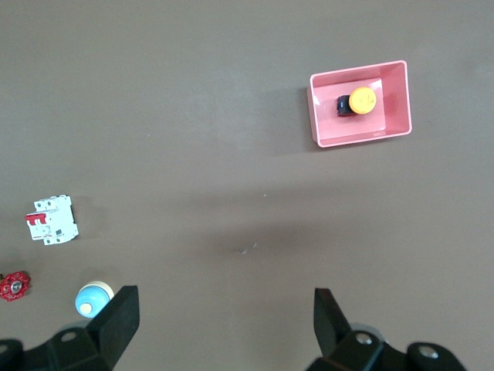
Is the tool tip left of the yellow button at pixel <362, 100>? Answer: Yes
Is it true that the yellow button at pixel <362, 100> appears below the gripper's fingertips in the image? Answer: No
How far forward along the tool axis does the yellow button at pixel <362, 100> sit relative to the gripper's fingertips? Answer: 290 mm
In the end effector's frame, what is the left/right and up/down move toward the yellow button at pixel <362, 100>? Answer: 180 mm right, 153 mm up
